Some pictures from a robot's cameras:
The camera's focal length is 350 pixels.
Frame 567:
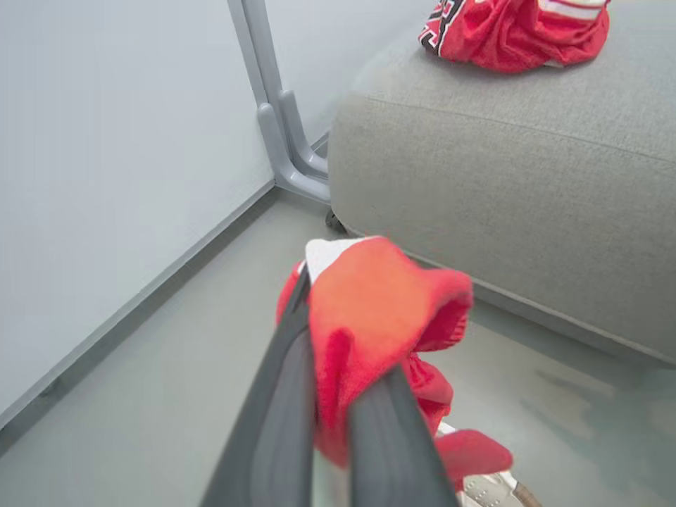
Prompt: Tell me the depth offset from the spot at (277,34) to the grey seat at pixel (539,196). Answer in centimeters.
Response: -26cm.

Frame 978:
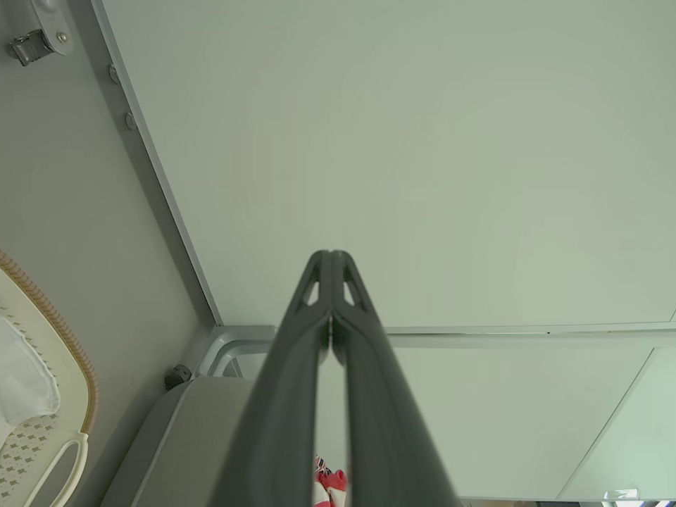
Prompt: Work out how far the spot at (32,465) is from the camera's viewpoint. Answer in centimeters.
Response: 38cm.

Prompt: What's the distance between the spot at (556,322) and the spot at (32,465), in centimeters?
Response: 98cm.

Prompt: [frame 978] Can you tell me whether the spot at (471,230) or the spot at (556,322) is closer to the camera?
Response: The spot at (471,230).

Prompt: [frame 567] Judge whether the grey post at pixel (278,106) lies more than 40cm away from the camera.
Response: Yes.

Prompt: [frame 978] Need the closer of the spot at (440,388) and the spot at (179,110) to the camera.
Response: The spot at (179,110).

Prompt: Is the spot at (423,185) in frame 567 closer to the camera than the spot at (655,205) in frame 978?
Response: Yes.

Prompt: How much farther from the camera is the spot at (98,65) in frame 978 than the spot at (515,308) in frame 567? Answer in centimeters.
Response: 12cm.

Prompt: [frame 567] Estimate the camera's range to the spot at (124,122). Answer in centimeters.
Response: 45cm.

